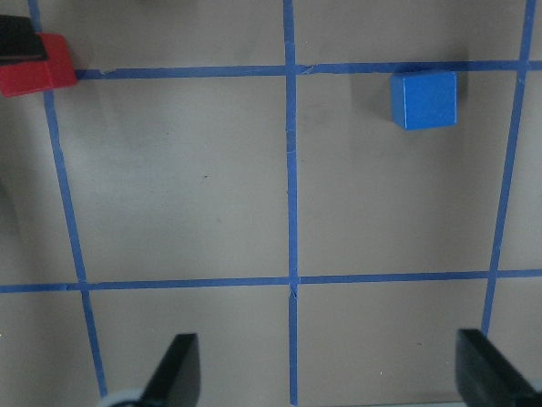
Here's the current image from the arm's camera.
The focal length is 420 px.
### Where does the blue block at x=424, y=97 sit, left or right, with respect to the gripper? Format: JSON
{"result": "right"}

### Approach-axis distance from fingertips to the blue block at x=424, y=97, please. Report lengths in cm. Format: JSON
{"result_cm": 24.2}

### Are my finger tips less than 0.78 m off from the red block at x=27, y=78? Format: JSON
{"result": true}

